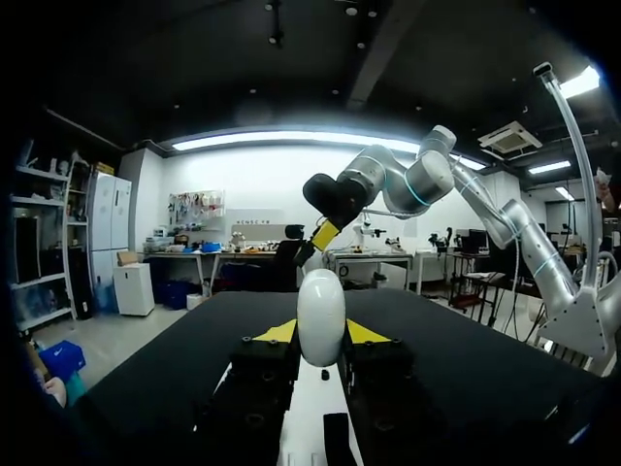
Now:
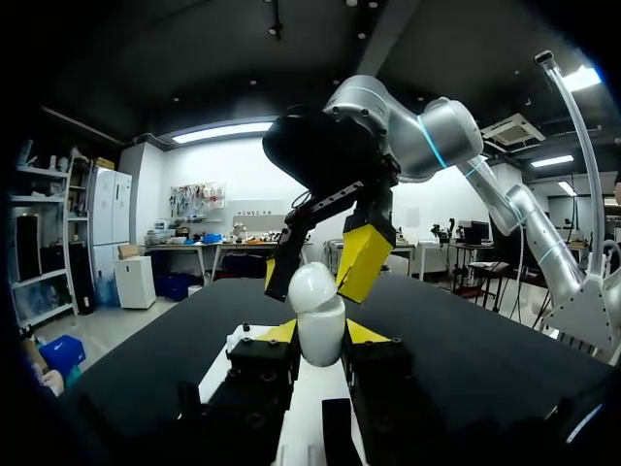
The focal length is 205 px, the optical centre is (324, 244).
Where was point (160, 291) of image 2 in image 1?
[159, 299]
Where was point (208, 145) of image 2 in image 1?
[207, 153]
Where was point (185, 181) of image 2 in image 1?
[185, 188]
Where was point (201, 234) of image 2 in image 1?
[200, 242]
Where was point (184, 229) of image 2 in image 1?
[183, 237]
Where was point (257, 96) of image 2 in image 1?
[257, 105]
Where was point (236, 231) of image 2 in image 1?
[234, 240]
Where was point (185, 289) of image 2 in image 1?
[184, 297]
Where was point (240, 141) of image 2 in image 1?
[239, 149]
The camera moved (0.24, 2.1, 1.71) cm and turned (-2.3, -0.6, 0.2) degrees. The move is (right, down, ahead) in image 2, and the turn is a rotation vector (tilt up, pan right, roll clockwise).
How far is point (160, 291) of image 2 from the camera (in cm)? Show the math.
In image 1: (159, 299)
Lens distortion: too large to triangulate
Estimated depth ≈ 217.4 cm
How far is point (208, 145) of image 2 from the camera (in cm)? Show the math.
In image 1: (207, 153)
Lens distortion: too large to triangulate
Estimated depth ≈ 288.0 cm
